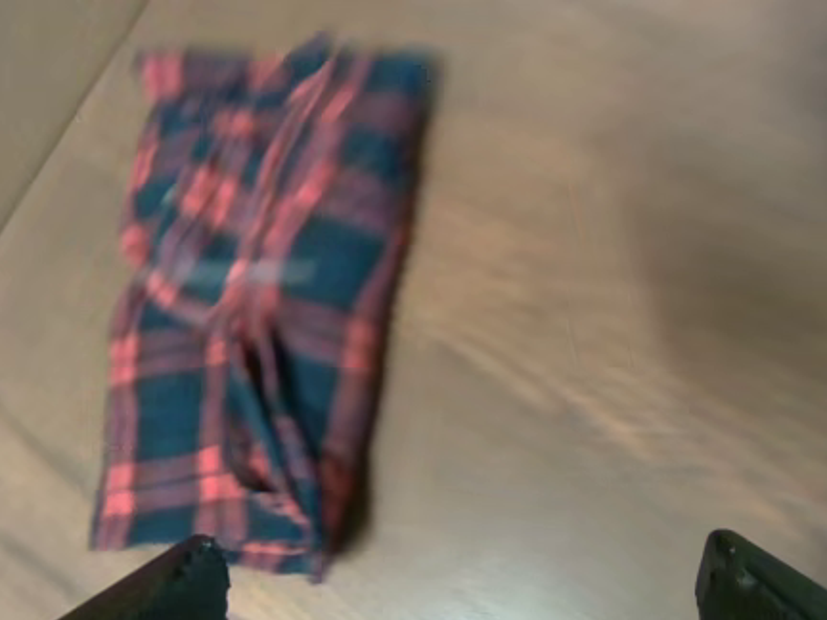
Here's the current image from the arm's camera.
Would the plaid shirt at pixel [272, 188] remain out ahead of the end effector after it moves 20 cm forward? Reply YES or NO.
YES
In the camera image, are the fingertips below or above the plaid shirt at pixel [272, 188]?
below
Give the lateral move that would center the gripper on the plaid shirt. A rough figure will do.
10 cm left
